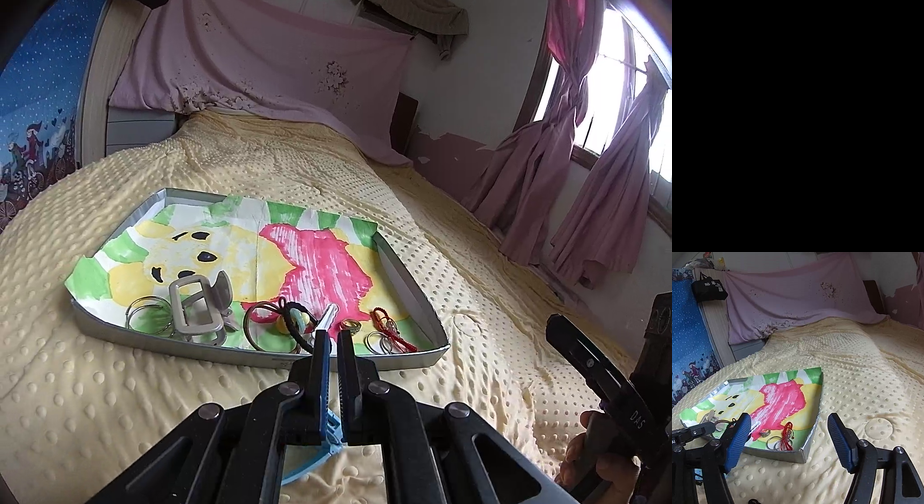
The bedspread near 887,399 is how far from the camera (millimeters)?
240 millimetres.
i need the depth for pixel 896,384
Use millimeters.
276 millimetres.
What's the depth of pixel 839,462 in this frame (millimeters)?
153 millimetres.
